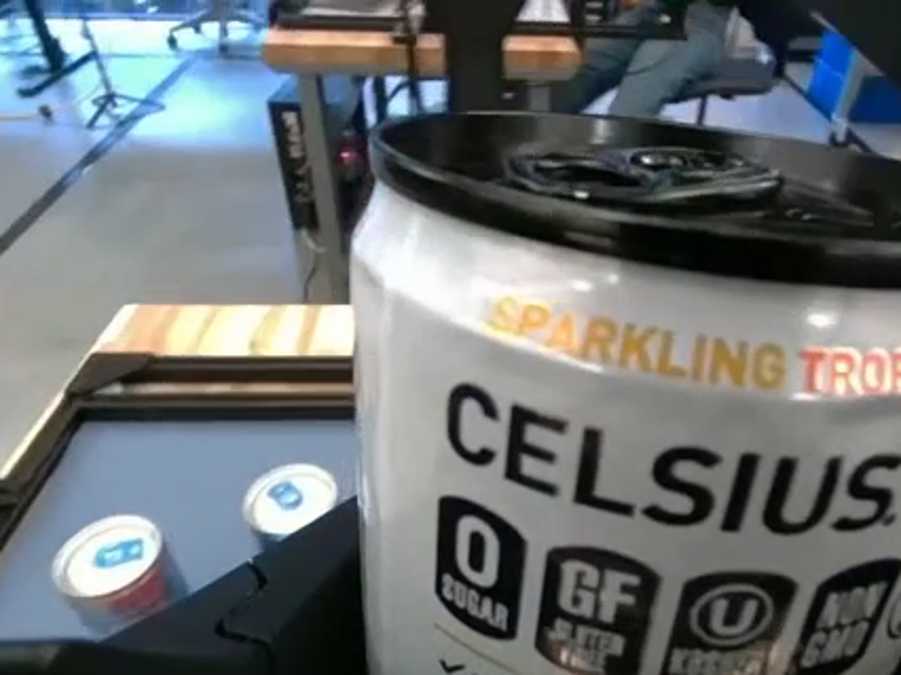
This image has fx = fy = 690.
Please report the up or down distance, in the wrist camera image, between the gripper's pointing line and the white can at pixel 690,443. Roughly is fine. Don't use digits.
thirty-six millimetres up
